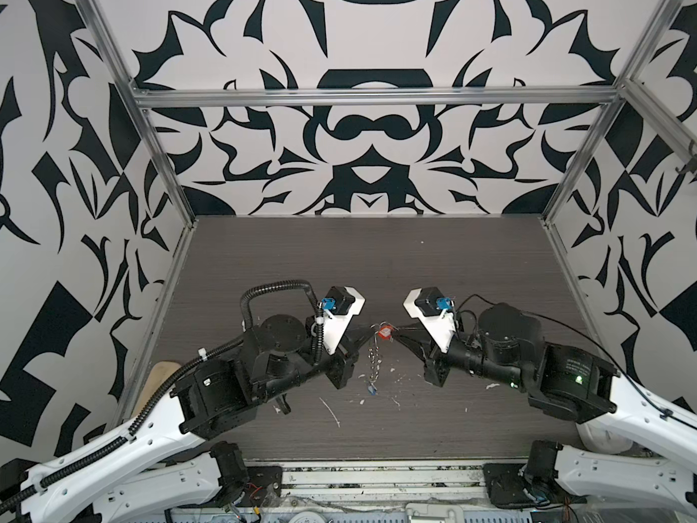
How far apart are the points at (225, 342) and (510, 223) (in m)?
1.033
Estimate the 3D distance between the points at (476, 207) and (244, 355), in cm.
100.4
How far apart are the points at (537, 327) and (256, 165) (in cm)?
92.5
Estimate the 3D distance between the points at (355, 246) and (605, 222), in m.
0.689
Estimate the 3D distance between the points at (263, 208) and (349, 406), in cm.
70.1
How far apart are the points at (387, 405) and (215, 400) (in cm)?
50.3
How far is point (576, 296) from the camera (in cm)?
109.0
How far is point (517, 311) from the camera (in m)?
0.460
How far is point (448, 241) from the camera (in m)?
1.191
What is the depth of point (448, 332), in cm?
54.5
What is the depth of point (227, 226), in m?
1.228
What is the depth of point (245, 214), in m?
1.275
